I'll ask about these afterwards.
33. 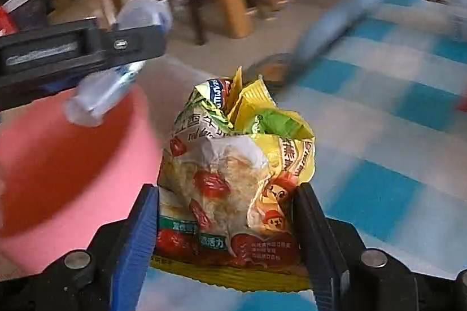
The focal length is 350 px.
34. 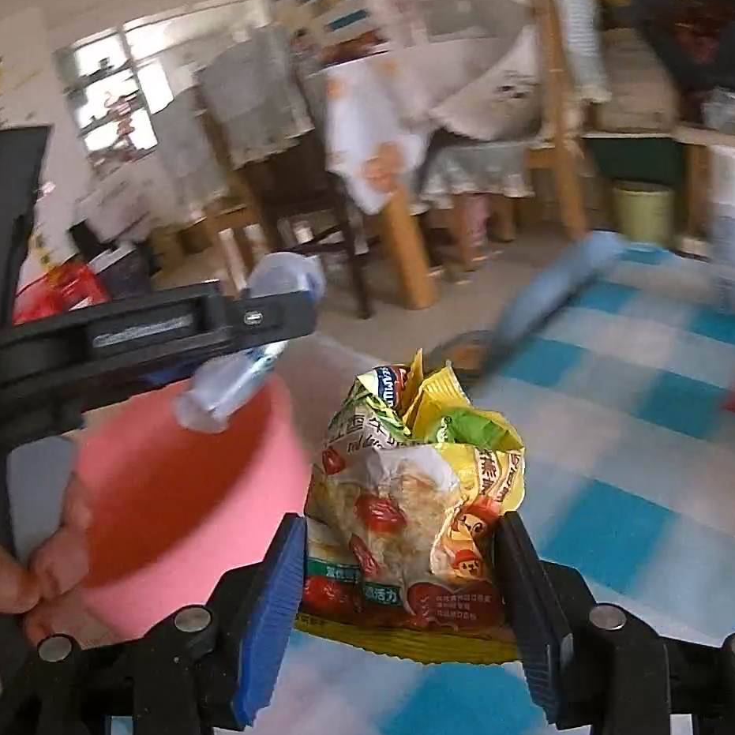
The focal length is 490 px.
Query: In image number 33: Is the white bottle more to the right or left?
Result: Left.
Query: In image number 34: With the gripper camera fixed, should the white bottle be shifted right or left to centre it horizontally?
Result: Right.
